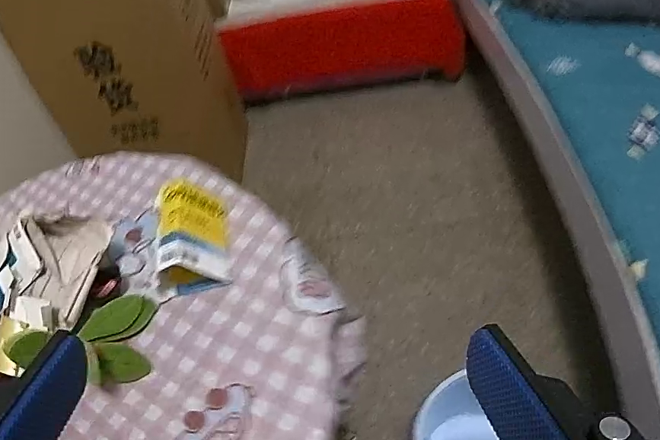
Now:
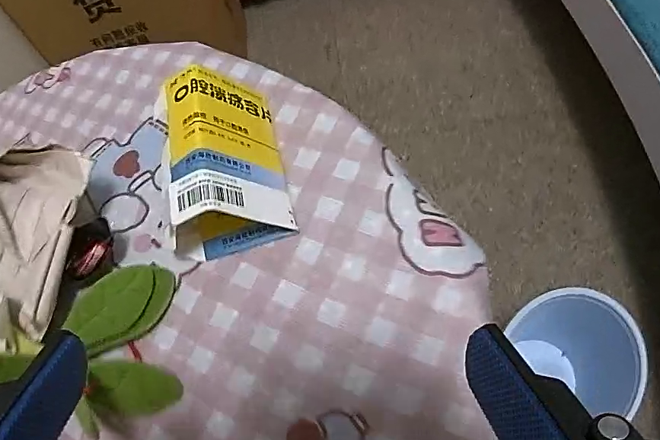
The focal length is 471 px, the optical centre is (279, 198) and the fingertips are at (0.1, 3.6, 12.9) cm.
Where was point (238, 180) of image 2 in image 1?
[197, 250]
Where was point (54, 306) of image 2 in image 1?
[80, 313]
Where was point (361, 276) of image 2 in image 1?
[261, 311]
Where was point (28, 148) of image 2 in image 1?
[74, 216]
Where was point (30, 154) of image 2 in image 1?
[75, 220]
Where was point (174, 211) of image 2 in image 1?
[158, 264]
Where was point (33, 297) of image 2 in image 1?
[67, 306]
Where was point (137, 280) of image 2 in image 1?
[132, 303]
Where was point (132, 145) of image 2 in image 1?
[138, 223]
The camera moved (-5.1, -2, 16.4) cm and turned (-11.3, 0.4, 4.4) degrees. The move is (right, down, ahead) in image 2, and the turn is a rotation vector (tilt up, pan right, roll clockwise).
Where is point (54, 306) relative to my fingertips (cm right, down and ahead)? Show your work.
Match in image 1: (80, 313)
Lens distortion: too large to triangulate
Estimated depth: about 23.5 cm
Right of the camera: about -12.5 cm
Down from the camera: about 6.0 cm
From the fingertips = (right, down, depth) - fingertips = (-12.5, 6.0, 23.5) - (0.1, 3.6, 12.9) = (-12.6, 2.4, 10.6) cm
Between the fingers? no
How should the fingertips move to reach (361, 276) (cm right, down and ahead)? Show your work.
Match in image 1: (261, 311)
Lens distortion: small
With the camera's turn undone = (261, 311) rotated by (11.3, -0.4, -4.4) degrees = (263, 217)
Shift in x = 263 - 361 = -98 px
Pixels from centre = 263 - 279 = -16 px
Depth = (focal length * move right - pixels from centre * move ahead) / shift = (471 * (-5.1) - (-16) * 16.4) / (-98) = (-2402.1 - (-262.4)) / (-98) = -2139.7 / (-98) = 21.8 cm
Right of the camera = (x - centre x) * depth / focal length = (361 - 279) * 21.8 / 471 = 3.8 cm
Down from the camera = (y - centre y) * depth / focal length = (276 - 198) * 21.8 / 471 = 3.6 cm
From the fingertips = (right, down, depth) - fingertips = (3.8, 3.6, 21.8) - (0.1, 3.6, 12.9) = (3.7, 0.0, 8.9) cm
Between the fingers? no
